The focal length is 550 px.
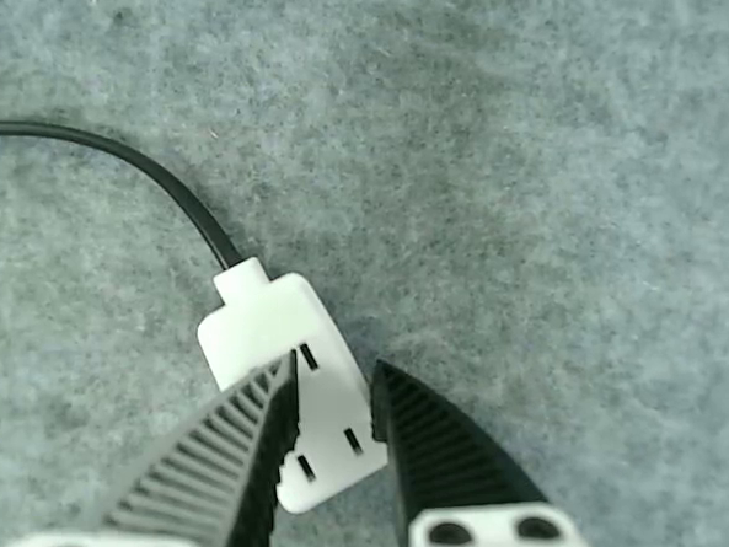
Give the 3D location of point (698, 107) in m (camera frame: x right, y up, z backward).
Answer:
(0.095, 0.047, -0.159)

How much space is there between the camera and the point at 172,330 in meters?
0.135

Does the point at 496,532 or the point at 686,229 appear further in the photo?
the point at 686,229

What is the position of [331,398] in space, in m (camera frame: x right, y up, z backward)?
(-0.008, -0.029, -0.127)

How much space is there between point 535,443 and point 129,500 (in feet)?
0.362

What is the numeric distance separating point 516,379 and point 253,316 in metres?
0.073

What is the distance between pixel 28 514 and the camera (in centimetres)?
13.1

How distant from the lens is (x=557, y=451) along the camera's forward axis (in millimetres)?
155

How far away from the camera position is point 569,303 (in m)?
0.154

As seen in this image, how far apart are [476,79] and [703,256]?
0.083m

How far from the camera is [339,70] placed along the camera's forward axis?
0.141m

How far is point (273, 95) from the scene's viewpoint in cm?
13.8

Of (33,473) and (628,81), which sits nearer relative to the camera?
(33,473)

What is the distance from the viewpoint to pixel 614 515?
15.8 centimetres

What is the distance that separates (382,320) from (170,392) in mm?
56

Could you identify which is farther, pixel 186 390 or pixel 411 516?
pixel 186 390

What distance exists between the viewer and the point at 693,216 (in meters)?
0.160

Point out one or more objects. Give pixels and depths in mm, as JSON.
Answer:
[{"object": "white outlet socket", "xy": [312, 405], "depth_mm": 127}]
